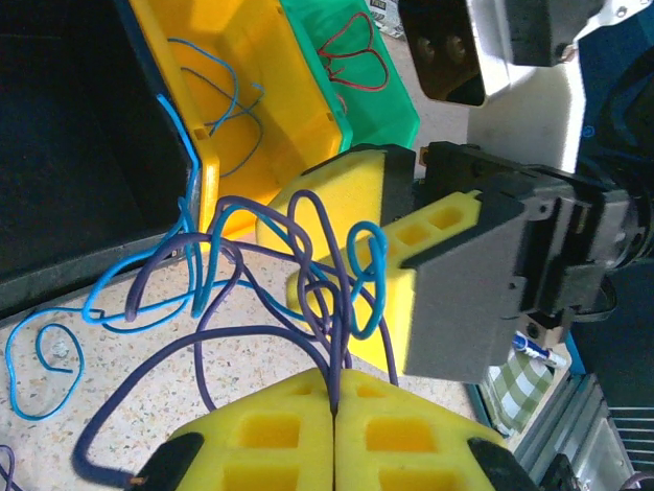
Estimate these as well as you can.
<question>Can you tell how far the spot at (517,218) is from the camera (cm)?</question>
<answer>10.9 centimetres</answer>
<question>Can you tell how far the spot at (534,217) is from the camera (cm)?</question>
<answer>11.7 centimetres</answer>
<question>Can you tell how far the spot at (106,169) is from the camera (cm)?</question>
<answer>26.0 centimetres</answer>
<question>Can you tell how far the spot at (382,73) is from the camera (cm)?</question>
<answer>38.9 centimetres</answer>
